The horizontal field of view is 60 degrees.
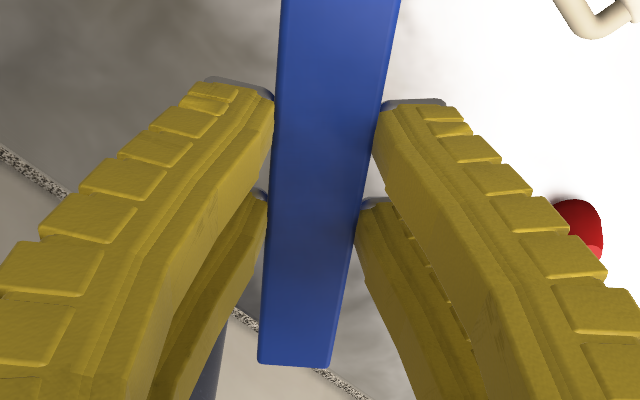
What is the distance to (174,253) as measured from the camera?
3.43 inches

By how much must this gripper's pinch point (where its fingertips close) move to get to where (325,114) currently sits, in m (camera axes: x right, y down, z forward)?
(0.002, -0.013, -0.016)

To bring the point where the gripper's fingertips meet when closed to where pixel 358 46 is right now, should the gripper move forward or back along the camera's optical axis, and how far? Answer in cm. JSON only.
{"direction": "back", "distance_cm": 2.6}

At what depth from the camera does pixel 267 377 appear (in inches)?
70.65

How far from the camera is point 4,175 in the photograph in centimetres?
143.7

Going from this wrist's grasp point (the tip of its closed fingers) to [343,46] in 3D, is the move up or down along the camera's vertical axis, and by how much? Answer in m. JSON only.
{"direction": "up", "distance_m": 0.026}

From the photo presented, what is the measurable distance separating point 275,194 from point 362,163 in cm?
2.4

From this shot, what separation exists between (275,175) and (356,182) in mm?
21

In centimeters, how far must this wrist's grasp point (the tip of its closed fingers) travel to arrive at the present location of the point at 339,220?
1.4

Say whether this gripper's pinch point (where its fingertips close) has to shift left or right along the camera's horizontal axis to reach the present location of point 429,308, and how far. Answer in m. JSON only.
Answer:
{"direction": "right", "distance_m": 0.025}

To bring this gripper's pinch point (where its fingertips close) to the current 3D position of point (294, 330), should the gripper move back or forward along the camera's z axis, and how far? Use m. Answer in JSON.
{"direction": "forward", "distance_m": 0.030}

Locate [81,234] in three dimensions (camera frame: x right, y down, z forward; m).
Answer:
(-0.037, 0.005, 0.086)

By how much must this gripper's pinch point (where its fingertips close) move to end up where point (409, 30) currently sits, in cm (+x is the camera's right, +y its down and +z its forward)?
(5.4, -9.3, 18.4)

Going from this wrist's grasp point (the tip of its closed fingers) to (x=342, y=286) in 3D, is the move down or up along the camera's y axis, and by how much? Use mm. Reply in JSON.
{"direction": "down", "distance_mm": 33}

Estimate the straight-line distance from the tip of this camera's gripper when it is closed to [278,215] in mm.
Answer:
15

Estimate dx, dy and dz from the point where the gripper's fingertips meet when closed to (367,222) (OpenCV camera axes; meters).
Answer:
(0.013, 0.013, 0.000)

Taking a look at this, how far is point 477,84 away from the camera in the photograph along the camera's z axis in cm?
35.2

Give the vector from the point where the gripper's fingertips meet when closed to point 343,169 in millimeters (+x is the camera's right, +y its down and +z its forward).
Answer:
(7, -1, -7)

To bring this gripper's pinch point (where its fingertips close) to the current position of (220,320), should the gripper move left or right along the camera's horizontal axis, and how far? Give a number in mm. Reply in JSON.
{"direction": "left", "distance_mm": 22}

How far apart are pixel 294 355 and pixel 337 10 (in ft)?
0.375
